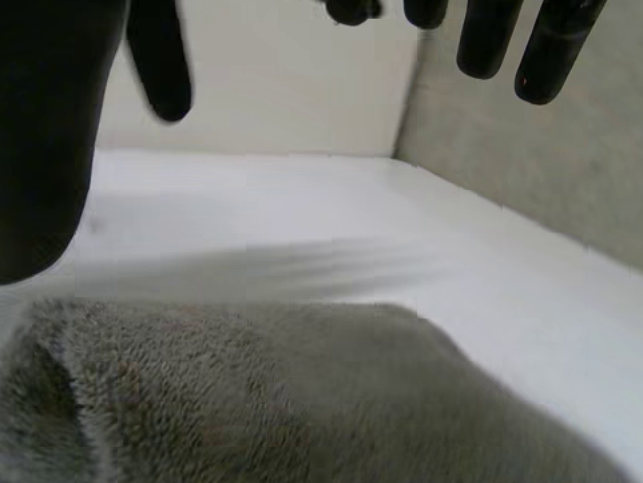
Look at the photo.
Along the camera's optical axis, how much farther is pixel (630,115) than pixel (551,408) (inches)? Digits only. 11.6
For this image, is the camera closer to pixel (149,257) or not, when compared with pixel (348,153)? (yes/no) Yes.
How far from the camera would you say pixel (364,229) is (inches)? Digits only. 22.1
